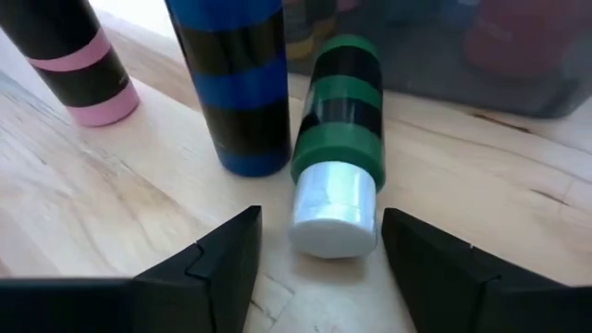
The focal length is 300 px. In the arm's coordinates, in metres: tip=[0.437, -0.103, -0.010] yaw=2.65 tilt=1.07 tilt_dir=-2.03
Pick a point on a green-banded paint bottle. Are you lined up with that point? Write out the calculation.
Green-banded paint bottle: pixel (338, 129)
Where the gripper would land if it went straight down: (326, 219)
Offset right in the picture ≈ 0.004 m
Offset up in the picture ≈ 0.017 m
Picture right, in the arm's axes = (cos(yaw), sin(yaw)) = (cos(2.65), sin(2.65)) = (-0.882, 0.472)
Picture up, in the arm's axes = (-sin(yaw), cos(yaw)) = (-0.472, -0.882)
Move = offset right * picture right + offset up * picture up = 0.004 * (-0.882, 0.472) + 0.017 * (-0.472, -0.882) = (-0.012, -0.013) m
New position = tip + move = (0.437, -0.103) + (-0.012, -0.013) = (0.425, -0.116) m
Length of the move = sqrt((-0.012)^2 + (-0.013)^2) = 0.018 m
Lined up (within 0.02 m)? 0.018 < 0.02, so yes
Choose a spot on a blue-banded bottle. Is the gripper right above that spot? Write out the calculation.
Blue-banded bottle: pixel (235, 92)
Where the gripper would land if it went straight down: (326, 219)
Offset right in the picture ≈ -0.027 m
Offset up in the picture ≈ 0.023 m
Picture right, in the arm's axes = (cos(yaw), sin(yaw)) = (cos(2.65), sin(2.65)) = (-0.882, 0.472)
Picture up, in the arm's axes = (-sin(yaw), cos(yaw)) = (-0.472, -0.882)
Move = offset right * picture right + offset up * picture up = -0.027 * (-0.882, 0.472) + 0.023 * (-0.472, -0.882) = (0.013, -0.033) m
New position = tip + move = (0.437, -0.103) + (0.013, -0.033) = (0.450, -0.136) m
Length of the move = sqrt(0.013^2 + (-0.033)^2) = 0.035 m
Lined up (within 0.02 m)? 0.035 >= 0.02, so no
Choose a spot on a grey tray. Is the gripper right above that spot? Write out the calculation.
Grey tray: pixel (444, 64)
Where the gripper would land if it went straight down: (326, 219)
Offset right in the picture ≈ 0.061 m
Offset up in the picture ≈ 0.073 m
Picture right, in the arm's axes = (cos(yaw), sin(yaw)) = (cos(2.65), sin(2.65)) = (-0.882, 0.472)
Picture up, in the arm's axes = (-sin(yaw), cos(yaw)) = (-0.472, -0.882)
Move = offset right * picture right + offset up * picture up = 0.061 * (-0.882, 0.472) + 0.073 * (-0.472, -0.882) = (-0.088, -0.036) m
New position = tip + move = (0.437, -0.103) + (-0.088, -0.036) = (0.349, -0.139) m
Length of the move = sqrt((-0.088)^2 + (-0.036)^2) = 0.095 m
Lined up (within 0.02 m)? 0.095 >= 0.02, so no
